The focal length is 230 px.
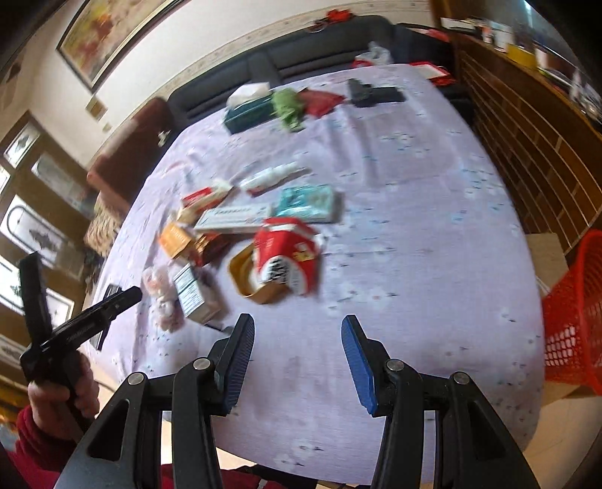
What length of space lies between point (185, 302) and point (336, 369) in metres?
0.195

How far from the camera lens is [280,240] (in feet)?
0.794

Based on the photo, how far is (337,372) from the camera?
198mm

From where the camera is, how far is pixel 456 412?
0.049 metres

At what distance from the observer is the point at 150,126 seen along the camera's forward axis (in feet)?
4.452

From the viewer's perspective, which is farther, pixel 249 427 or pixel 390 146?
pixel 390 146

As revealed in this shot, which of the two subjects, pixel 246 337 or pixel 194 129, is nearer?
pixel 246 337

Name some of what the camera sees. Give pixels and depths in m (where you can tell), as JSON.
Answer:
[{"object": "gold tray", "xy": [244, 280], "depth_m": 0.271}, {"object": "teal pack", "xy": [307, 203], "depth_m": 0.278}, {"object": "red basket", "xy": [575, 319]}, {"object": "long white box", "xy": [232, 217], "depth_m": 0.307}, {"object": "red-and-white carton", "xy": [285, 259], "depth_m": 0.235}, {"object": "tissue box", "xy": [248, 107], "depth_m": 0.457}]

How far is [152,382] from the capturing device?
0.221 feet

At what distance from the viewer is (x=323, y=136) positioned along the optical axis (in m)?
0.363

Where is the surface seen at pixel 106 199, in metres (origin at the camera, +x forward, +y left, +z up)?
(1.264, 1.446, 0.456)

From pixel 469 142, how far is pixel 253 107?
0.457 metres

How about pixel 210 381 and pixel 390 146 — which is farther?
pixel 390 146

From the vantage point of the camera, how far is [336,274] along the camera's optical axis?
24.6cm

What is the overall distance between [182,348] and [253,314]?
0.399 ft

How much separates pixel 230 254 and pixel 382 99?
0.421 metres

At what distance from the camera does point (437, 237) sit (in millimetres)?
217

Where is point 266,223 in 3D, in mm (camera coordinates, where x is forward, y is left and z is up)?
(268, 36, 41)
